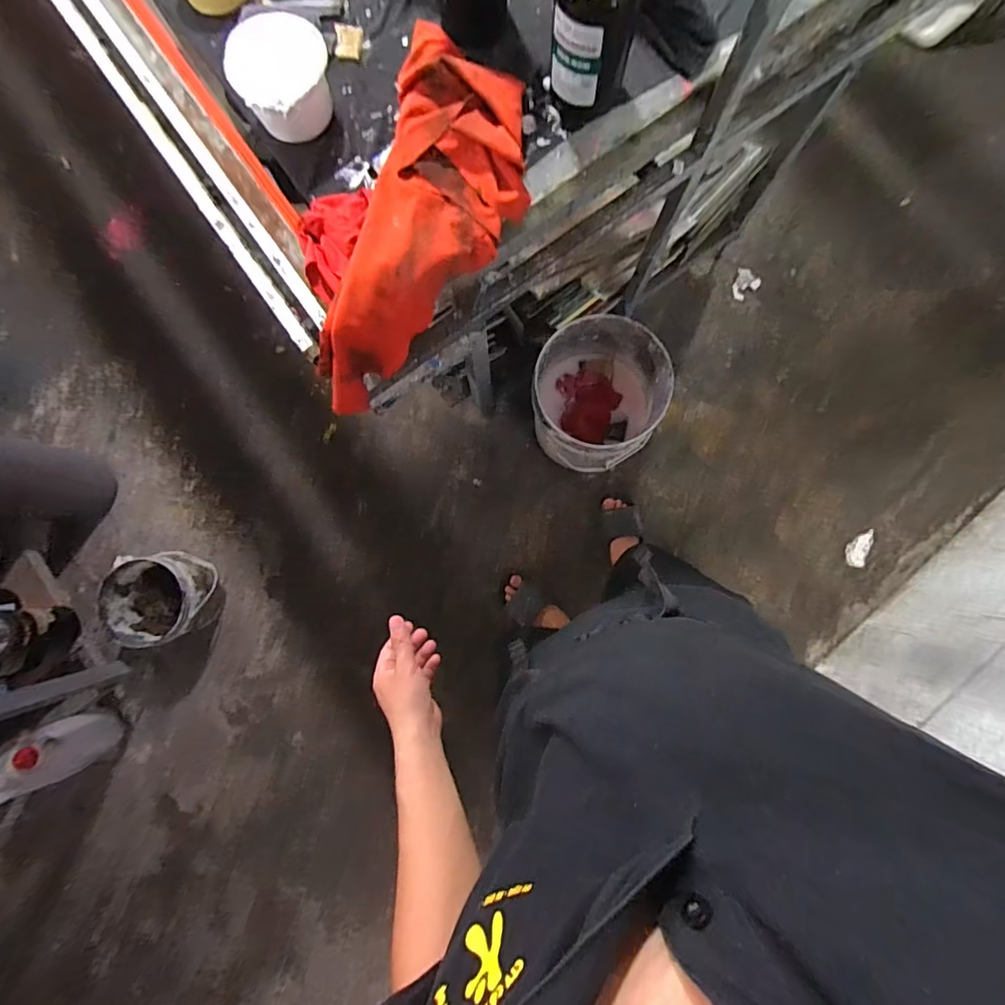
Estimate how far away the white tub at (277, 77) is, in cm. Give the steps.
Opposite edges: (281, 10), (281, 142)
Real size: about 16.9 cm
Apparent size = 142 - 10 = 132 px
Focal length: about 510 px
Depth = focal length * real size / apparent size = 510 * 16.9 / 132 = 65.3 cm
